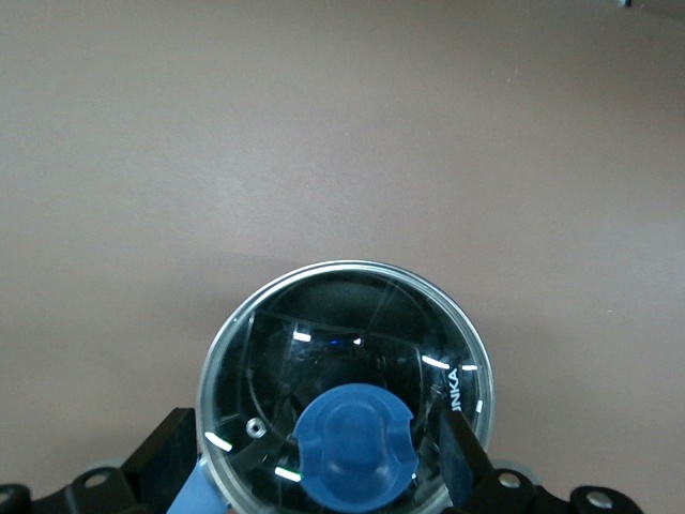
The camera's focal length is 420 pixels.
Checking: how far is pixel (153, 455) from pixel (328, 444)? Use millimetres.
99

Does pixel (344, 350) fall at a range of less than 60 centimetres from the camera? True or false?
True.

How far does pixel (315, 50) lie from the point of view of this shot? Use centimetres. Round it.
32

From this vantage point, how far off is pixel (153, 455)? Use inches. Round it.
5

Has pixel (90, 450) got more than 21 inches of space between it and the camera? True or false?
False.

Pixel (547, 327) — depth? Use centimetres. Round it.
34

